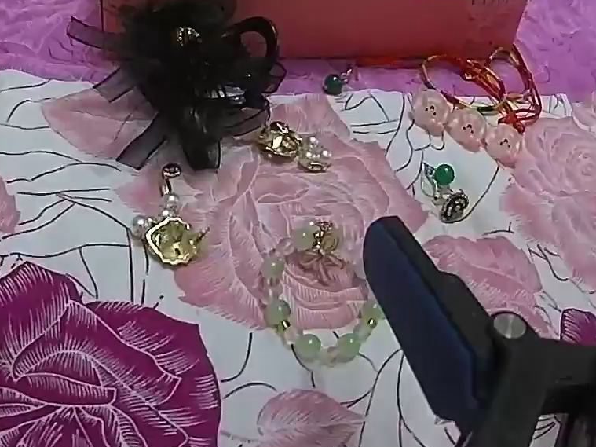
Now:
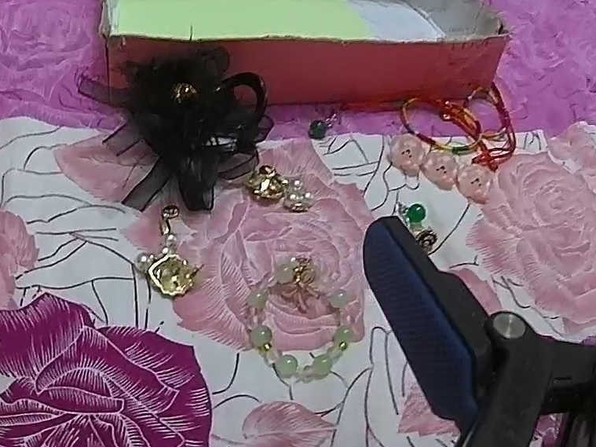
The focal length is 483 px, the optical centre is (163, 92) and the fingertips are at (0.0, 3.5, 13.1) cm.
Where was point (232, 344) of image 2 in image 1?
[244, 322]
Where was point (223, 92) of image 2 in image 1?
[229, 38]
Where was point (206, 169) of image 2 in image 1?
[212, 122]
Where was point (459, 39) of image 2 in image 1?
out of view
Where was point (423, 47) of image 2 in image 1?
out of view
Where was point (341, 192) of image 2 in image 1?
[361, 150]
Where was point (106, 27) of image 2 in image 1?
out of view
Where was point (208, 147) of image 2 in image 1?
[214, 99]
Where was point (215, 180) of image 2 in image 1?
[222, 135]
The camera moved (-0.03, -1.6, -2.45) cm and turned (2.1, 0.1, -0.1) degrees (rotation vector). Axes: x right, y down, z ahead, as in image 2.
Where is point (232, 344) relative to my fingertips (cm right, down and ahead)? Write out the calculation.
Match in image 1: (244, 322)
Lens distortion: large, but it mostly cancels out here
With the camera's turn undone = (244, 322) rotated by (-2.1, -0.1, 0.1) degrees = (244, 344)
Disparity in x = 244 - 232 = 12 px
Pixels from centre = 244 - 163 = 81 px
Depth = (focal length * move right - pixels from centre * move ahead) / disparity = (483 * (-0.03) - 81 * (-2.45)) / 12 = (-14.49 - (-198.45)) / 12 = 183.96 / 12 = 15.3 cm
Right of the camera ≈ 2.5 cm
Down from the camera ≈ 8.9 cm
Offset = (right, down, depth) - fingertips = (2.5, 8.9, 15.3) - (0.0, 3.5, 13.1) = (2.5, 5.4, 2.2) cm
Is that point where the fingertips would close? no
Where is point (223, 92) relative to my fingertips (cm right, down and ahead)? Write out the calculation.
Match in image 1: (229, 38)
Lens distortion: small
With the camera's turn undone = (229, 38) rotated by (-2.1, -0.1, 0.1) degrees = (228, 56)
Disparity in y = 56 - 92 = -36 px
Pixels from centre = 56 - 92 = -36 px
Depth = (focal length * move down - pixels from centre * move ahead) / disparity = (483 * (-1.6) - (-36) * (-2.45)) / (-36) = (-772.8 - 88.2) / (-36) = -861 / (-36) = 23.9 cm
Right of the camera = (x - centre x) * depth / focal length = (223 - 163) * 23.9 / 483 = 3.0 cm
Down from the camera = (y - centre y) * depth / focal length = (92 - 92) * 23.9 / 483 = 0.0 cm
Offset = (right, down, depth) - fingertips = (3.0, 0.0, 23.9) - (0.0, 3.5, 13.1) = (3.0, -3.5, 10.8) cm
Is that point where the fingertips would close? no
